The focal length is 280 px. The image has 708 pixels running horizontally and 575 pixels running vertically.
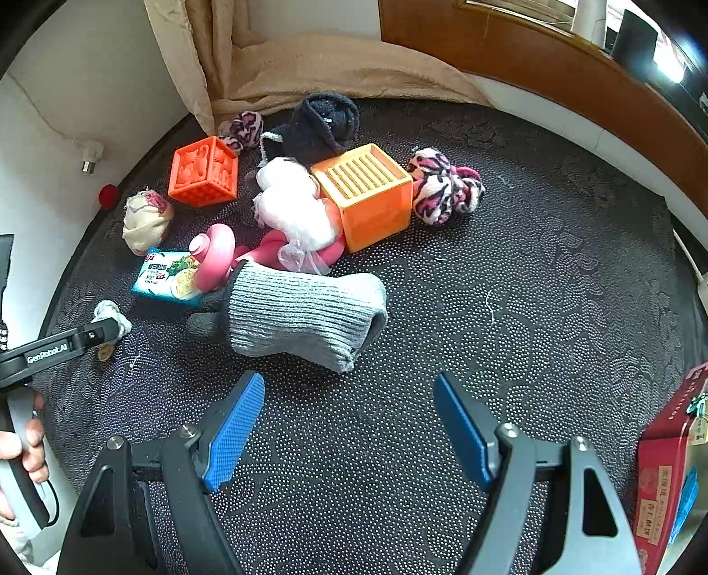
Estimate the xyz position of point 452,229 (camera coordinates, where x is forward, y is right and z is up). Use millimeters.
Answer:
(211, 80, 48)

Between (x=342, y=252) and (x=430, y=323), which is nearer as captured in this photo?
(x=430, y=323)

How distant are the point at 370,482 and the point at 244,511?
91mm

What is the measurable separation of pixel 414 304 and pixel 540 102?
1.158ft

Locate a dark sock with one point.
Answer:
(324,123)

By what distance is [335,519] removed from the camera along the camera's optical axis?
4.96 inches

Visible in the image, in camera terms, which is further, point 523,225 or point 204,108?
point 204,108

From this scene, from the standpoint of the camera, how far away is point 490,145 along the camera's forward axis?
0.834 feet

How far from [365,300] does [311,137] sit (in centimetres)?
12.2

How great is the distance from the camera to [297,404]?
0.163 metres

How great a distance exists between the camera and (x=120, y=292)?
0.729 feet

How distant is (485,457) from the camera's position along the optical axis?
6.1 cm

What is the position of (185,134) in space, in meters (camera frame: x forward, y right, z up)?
(0.356, -0.287, 0.270)

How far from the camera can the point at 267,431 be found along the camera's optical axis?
156 mm

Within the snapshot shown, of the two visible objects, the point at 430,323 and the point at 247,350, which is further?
the point at 430,323

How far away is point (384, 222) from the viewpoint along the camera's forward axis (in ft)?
0.642

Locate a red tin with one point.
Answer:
(660,466)

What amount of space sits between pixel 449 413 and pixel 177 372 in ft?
0.650

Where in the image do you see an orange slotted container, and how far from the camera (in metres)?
[364, 194], 0.168 metres

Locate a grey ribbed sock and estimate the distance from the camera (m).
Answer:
[305,312], 0.140 m

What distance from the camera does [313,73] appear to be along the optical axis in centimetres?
28.0
